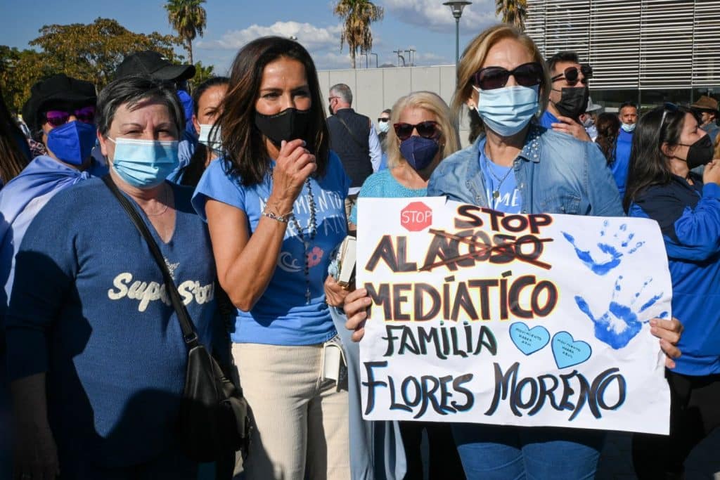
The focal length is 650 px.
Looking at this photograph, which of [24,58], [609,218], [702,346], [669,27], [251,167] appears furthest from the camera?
[24,58]

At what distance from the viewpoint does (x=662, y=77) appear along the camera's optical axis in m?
18.7

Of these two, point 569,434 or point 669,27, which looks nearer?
point 569,434

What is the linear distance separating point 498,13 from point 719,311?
111 feet

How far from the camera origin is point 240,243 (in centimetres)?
232

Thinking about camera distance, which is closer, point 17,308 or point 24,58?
point 17,308

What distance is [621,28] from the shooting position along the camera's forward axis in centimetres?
1884

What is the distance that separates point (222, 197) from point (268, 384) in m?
0.72

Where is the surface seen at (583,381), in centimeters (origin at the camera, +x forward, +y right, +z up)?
(211, 73, -46)

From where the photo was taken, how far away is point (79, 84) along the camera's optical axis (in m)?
3.66

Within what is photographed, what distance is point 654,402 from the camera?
2.08 m

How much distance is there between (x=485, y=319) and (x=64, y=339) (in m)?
1.43

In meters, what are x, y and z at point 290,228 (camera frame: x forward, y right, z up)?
(2.47, -0.27, 0.05)

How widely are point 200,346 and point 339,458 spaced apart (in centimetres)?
78

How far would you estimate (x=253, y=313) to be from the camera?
245 cm

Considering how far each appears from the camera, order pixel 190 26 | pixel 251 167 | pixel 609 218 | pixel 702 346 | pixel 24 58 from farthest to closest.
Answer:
1. pixel 190 26
2. pixel 24 58
3. pixel 702 346
4. pixel 251 167
5. pixel 609 218

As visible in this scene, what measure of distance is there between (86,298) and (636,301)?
5.93ft

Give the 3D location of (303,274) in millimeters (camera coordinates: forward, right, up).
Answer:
(2479, -217, -132)

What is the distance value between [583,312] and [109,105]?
6.04ft

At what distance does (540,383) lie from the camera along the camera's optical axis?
2.13 meters

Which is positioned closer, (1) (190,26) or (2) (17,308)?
(2) (17,308)

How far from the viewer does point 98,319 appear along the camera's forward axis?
7.17 feet

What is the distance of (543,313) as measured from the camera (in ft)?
6.92
